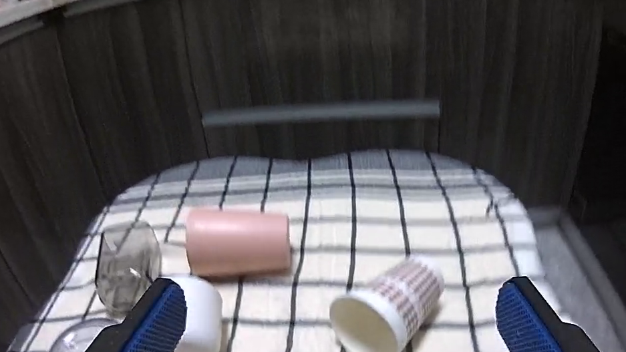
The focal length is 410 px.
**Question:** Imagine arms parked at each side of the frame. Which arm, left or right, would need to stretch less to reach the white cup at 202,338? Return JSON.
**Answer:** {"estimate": "left"}

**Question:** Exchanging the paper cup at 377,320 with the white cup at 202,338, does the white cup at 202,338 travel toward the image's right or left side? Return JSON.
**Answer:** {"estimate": "right"}

